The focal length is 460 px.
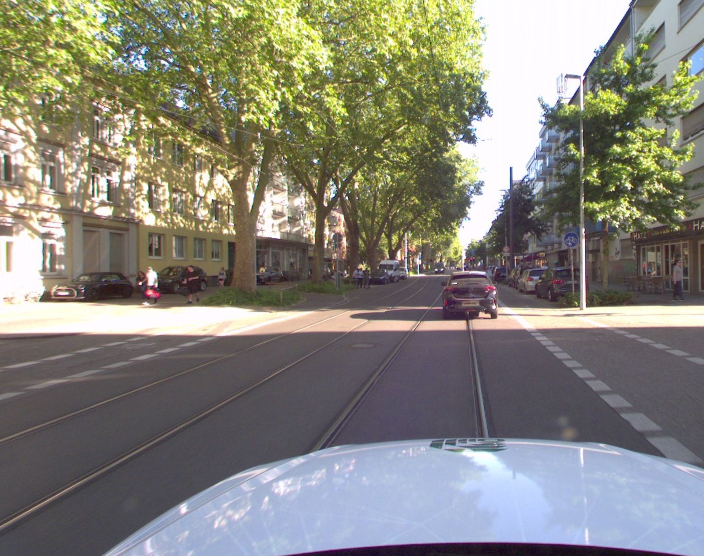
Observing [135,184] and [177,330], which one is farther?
[135,184]

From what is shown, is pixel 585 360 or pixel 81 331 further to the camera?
pixel 81 331

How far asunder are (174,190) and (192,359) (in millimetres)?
31391

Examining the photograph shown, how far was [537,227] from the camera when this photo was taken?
1504 inches

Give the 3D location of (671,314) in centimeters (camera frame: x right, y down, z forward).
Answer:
(966, 113, 1203)

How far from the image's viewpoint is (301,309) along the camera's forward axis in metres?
21.2

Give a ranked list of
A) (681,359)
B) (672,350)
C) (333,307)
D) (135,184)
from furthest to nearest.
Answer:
(135,184), (333,307), (672,350), (681,359)

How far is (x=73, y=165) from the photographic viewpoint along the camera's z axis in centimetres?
2920

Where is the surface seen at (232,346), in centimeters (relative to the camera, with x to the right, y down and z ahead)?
(-234, 142, 1063)

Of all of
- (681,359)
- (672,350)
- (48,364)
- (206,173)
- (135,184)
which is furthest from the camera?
(206,173)

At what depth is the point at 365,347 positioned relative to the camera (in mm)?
9349

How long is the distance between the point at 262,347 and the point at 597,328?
7.61m

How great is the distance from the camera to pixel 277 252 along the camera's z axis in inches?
2195

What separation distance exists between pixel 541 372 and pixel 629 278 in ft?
68.6

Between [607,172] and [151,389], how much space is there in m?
15.4

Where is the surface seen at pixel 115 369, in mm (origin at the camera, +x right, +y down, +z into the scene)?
(-3750, 1507, 8895)

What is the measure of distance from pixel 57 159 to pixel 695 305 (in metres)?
31.4

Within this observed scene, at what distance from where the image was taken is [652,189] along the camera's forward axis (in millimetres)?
15163

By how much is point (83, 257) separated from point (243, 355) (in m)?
24.6

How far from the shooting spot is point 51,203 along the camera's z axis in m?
28.0

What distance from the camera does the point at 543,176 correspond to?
5186 cm

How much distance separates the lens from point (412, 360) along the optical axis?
771 centimetres

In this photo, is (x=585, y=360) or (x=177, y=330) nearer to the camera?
(x=585, y=360)
